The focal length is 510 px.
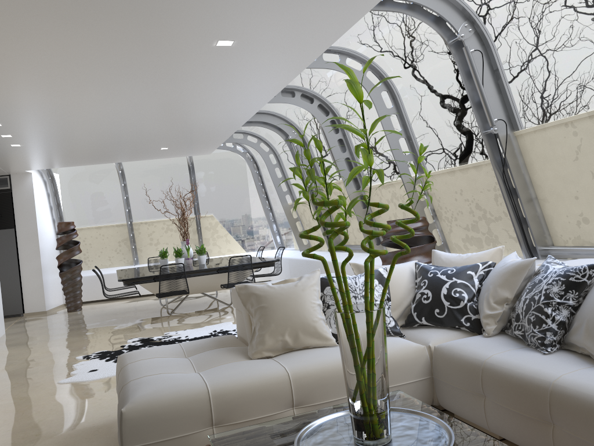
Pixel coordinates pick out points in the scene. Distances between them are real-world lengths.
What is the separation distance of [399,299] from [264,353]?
1077mm

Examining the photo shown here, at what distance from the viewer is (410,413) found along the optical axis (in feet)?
7.35

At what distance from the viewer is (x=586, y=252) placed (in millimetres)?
4370

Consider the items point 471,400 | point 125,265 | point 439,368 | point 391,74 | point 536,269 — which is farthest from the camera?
point 125,265

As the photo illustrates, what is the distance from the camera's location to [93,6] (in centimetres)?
348

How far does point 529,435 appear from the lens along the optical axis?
248 centimetres

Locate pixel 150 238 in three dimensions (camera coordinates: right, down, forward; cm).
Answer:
(-343, 37, 1204)

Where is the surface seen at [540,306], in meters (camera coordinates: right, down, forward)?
(1.33, 0.45, 2.80)

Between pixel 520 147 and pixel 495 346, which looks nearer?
pixel 495 346

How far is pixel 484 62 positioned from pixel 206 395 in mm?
3717

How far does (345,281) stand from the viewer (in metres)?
2.12

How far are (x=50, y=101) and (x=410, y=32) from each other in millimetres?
3914

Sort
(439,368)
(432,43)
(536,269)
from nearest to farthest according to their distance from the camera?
(439,368) → (536,269) → (432,43)

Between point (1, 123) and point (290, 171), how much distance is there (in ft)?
17.2

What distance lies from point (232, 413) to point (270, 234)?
31.9 ft

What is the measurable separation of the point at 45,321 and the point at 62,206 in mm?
3205

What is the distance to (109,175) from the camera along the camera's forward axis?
11.6 metres

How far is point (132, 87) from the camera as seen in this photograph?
5.41 m

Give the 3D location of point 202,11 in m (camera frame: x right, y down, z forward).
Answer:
(-0.69, -1.54, 3.75)

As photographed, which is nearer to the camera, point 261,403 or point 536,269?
point 261,403

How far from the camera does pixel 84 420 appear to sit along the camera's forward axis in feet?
12.6

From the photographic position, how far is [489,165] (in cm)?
513

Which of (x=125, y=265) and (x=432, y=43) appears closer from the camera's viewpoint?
(x=432, y=43)
